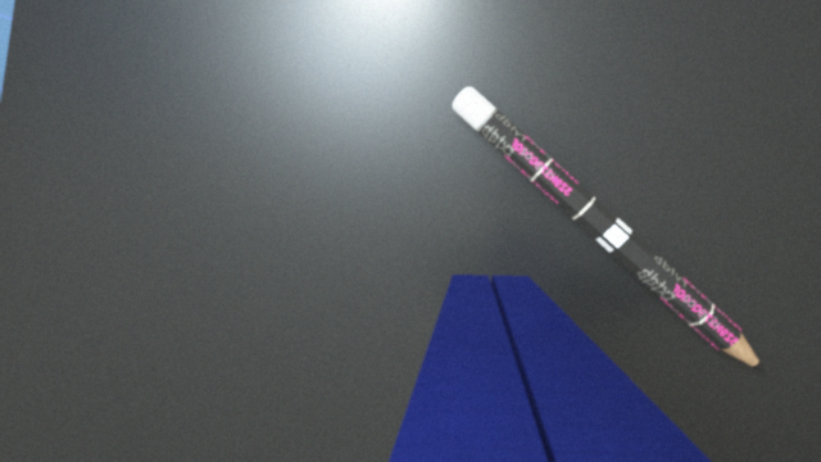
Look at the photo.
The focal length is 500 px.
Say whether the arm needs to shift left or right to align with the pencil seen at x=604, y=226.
right

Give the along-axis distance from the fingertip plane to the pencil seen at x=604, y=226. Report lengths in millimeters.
41mm

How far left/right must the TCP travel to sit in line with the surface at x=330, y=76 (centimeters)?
left 4.6cm

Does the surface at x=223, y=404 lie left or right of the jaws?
left

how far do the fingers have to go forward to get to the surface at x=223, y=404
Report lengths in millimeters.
43mm

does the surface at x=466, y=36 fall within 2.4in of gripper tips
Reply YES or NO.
NO

